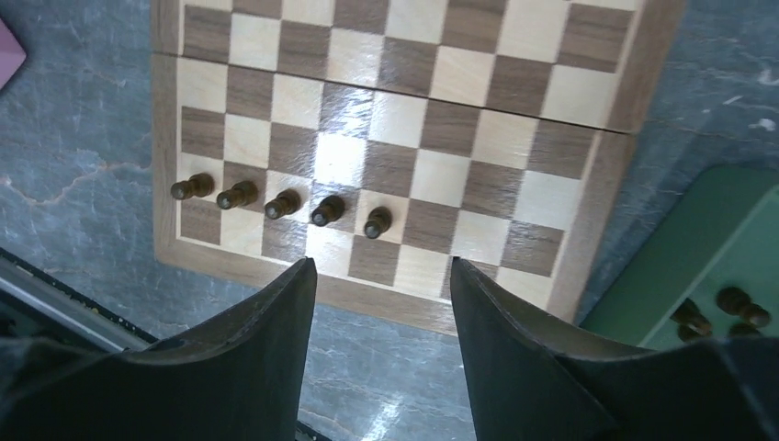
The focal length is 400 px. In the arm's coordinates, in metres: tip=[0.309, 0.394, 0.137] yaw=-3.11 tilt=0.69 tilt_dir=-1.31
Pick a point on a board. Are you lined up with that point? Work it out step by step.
Board: pixel (493, 176)
Where the gripper would land if lowered straight down: (412, 216)
Error right in the picture ≈ 0.047 m
Error up in the picture ≈ 0.025 m
Picture right, in the arm's axes = (cos(yaw), sin(yaw)) = (cos(-3.11), sin(-3.11)) = (-1.000, -0.032)
Picture up, in the arm's axes = (-sin(yaw), cos(yaw)) = (0.032, -1.000)
Move = error right · picture right + error up · picture up = 0.047 · (-1.000, -0.032) + 0.025 · (0.032, -1.000) = (-0.046, -0.027) m
Target = tip + move = (0.309, 0.394) + (-0.046, -0.027) = (0.263, 0.367) m
Length of the move = √((-0.046)² + (-0.027)²) = 0.053 m
Lined up (within 0.02 m)? 0.053 ≥ 0.02, so no
